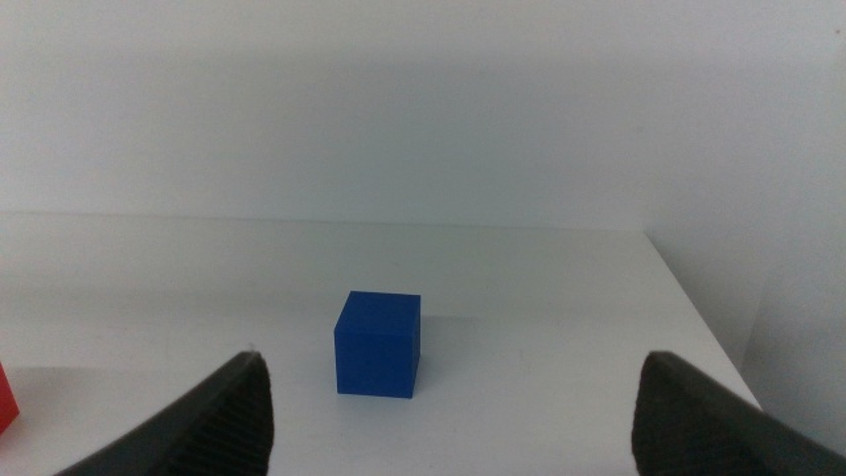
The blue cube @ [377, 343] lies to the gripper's left.
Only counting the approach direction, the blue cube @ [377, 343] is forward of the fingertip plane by 22.9cm.
